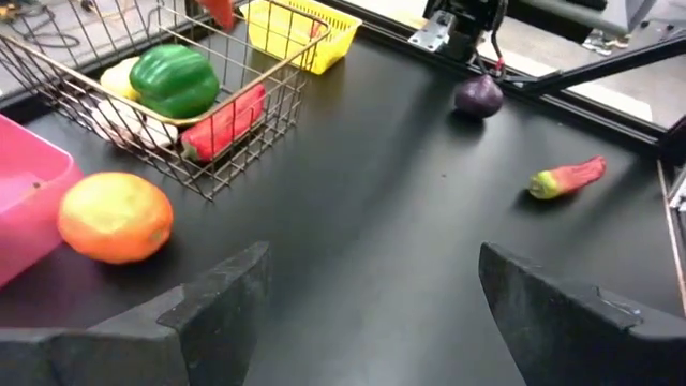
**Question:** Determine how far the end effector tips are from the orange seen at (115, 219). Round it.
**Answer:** 23cm

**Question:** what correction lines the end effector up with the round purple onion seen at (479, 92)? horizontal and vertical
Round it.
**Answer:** right: 18cm; up: 3cm

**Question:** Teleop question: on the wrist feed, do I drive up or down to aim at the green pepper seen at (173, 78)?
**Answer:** up

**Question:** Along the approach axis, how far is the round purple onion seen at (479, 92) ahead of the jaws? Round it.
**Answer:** 41cm

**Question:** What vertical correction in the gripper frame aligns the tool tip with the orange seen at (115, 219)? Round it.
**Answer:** down: 5cm

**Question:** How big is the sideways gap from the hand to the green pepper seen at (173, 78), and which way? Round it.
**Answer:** left: 19cm

